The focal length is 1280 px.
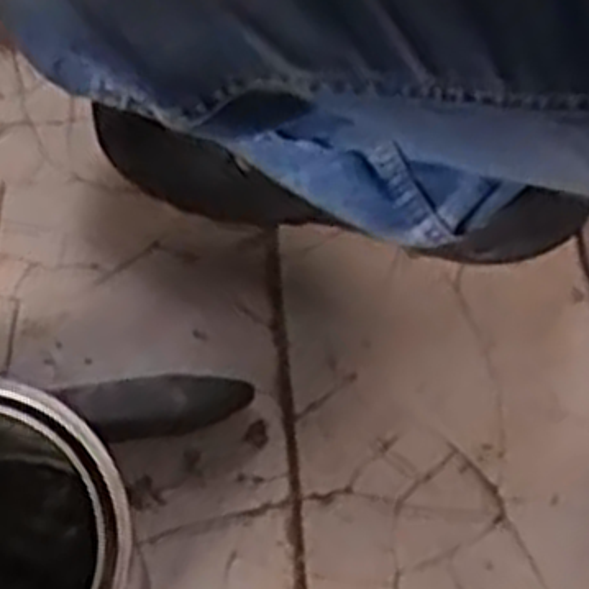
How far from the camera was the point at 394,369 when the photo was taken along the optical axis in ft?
2.358

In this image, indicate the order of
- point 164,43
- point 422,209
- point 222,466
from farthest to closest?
point 222,466 → point 422,209 → point 164,43

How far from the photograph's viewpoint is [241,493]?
69.1 centimetres

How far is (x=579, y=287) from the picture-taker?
2.424 ft

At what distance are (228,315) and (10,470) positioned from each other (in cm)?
15.3

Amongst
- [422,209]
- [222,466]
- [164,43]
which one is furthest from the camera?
[222,466]

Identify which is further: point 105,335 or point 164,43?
point 105,335

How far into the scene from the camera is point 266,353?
0.721 m

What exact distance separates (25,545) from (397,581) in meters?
0.197

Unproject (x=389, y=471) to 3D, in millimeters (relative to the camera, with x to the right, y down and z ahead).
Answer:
(51, 96, 700)

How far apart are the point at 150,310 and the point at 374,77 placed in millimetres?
321

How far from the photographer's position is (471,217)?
2.090ft

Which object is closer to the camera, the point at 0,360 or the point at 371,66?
the point at 371,66

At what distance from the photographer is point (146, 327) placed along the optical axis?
0.726 metres

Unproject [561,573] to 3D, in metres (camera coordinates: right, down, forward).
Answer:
(0.140, 0.147, 0.683)

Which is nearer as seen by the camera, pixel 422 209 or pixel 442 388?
pixel 422 209

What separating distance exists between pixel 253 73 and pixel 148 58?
4.0cm

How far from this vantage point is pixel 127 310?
73.0 cm

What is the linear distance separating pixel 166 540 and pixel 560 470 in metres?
0.216

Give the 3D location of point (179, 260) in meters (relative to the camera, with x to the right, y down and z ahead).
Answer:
(-0.067, -0.020, 0.748)

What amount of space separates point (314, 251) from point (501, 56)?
0.968 ft

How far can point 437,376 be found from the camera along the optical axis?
719mm

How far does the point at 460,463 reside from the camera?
2.310 feet
